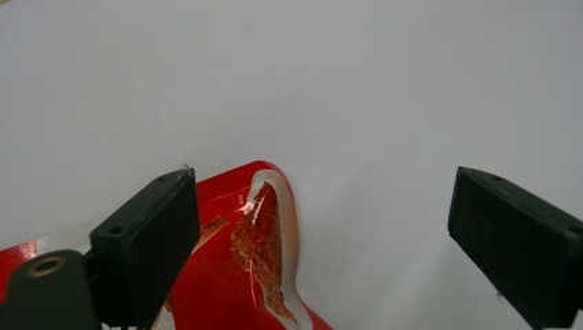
In this photo, of the glossy red packet at (241, 274) and the spot at pixel (330, 274), the one closer to the camera is the glossy red packet at (241, 274).
The range from the camera to the spot at pixel (30, 96) is 21 centimetres.
The estimated depth of the spot at pixel (156, 268) from the camera is 7 centimetres.
The distance between the lens and the spot at pixel (271, 118) is 18 centimetres.
In terms of distance to the camera, between the spot at pixel (124, 261) and the spot at pixel (417, 168) the larger belongs to the spot at pixel (417, 168).
In camera coordinates, the spot at pixel (437, 293) has a depth of 13 centimetres.
A string stretched from the spot at pixel (156, 268) to the glossy red packet at (241, 274) would measure 4 centimetres.
